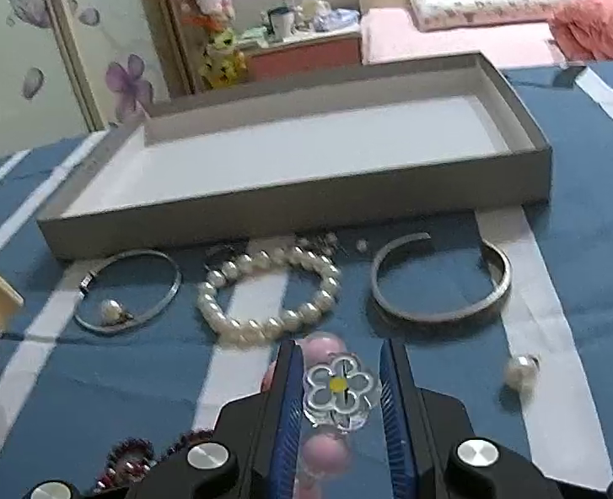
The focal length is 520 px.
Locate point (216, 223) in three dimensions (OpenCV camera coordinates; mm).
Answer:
(-53, -15, 300)

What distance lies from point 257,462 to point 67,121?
167.7 cm

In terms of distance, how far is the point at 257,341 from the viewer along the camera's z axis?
237mm

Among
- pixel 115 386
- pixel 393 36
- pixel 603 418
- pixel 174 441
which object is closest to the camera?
pixel 603 418

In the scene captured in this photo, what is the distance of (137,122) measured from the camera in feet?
1.53

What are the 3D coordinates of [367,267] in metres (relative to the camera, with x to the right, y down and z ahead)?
(0.031, 0.009, 0.262)

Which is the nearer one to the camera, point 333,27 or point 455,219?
point 455,219

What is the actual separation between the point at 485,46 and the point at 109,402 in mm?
1560

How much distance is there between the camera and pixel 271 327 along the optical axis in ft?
0.77

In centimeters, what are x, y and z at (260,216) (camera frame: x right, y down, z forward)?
(-2.6, -1.9, 29.4)

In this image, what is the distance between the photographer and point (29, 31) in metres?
1.32

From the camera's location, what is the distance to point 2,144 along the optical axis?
3.995 feet

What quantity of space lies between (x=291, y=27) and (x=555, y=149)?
1892 mm

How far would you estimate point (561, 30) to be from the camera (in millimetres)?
1329

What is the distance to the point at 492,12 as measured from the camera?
1611 mm

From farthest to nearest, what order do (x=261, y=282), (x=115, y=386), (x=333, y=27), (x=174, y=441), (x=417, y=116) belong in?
(x=333, y=27), (x=417, y=116), (x=261, y=282), (x=115, y=386), (x=174, y=441)

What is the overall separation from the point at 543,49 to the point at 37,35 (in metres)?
1.54

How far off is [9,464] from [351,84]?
390mm

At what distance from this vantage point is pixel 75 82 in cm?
155.1

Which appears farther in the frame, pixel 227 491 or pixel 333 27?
pixel 333 27

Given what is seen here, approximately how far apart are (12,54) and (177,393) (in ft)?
4.70

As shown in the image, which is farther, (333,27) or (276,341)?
(333,27)

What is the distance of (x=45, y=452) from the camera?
0.664 ft
